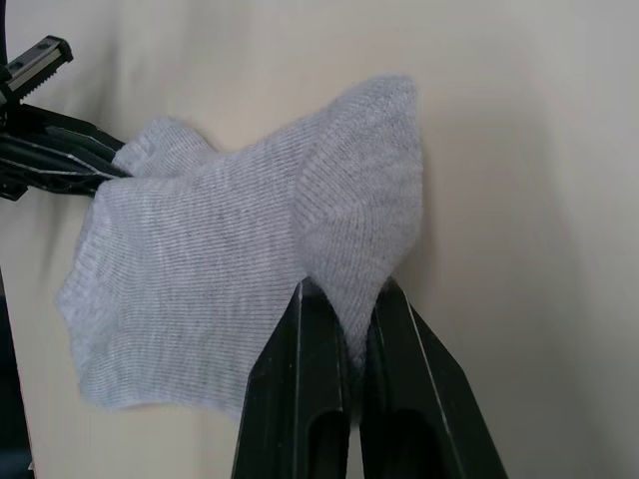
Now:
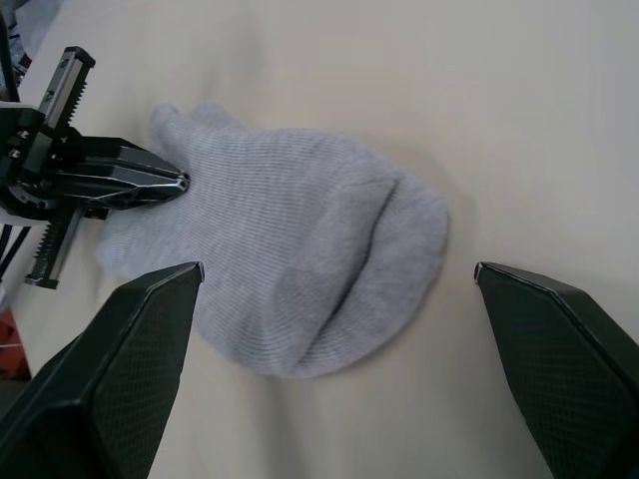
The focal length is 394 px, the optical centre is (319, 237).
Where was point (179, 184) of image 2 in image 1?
moved
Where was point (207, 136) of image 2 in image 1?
moved
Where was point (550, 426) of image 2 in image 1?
on the gripper
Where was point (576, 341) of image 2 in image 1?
on the gripper
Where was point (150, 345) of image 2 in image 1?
on the gripper
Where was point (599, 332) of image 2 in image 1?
on the gripper
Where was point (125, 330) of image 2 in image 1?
on the gripper
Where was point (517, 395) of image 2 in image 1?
on the gripper
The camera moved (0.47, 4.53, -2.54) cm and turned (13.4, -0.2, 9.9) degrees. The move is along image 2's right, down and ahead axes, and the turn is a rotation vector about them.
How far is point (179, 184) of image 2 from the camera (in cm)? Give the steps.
Same point in image 1: it moved, so can't triangulate
Estimated depth ≈ 17.0 cm
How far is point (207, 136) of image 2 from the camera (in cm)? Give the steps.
Same point in image 1: it moved, so can't triangulate
Estimated depth ≈ 17.0 cm
